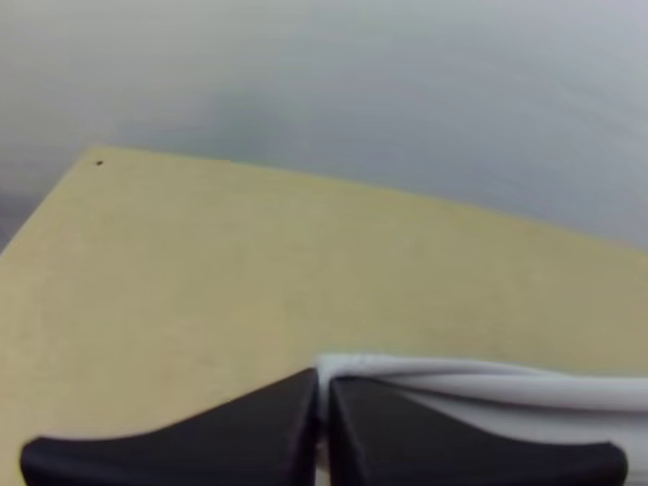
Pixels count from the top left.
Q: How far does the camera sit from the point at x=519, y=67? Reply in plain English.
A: Roughly 14.0 inches.
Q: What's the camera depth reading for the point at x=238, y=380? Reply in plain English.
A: Roughly 8.7 inches from the viewpoint.
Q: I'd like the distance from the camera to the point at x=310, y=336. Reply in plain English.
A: Around 9.8 inches.
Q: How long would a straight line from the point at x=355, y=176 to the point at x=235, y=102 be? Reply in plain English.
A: About 5.7 inches, straight-line.
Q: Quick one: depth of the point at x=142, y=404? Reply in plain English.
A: 7.9 inches, roughly.
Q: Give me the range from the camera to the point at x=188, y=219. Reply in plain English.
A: Depth: 12.2 inches.
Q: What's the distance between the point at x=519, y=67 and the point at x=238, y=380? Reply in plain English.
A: Around 14.1 inches, point to point.
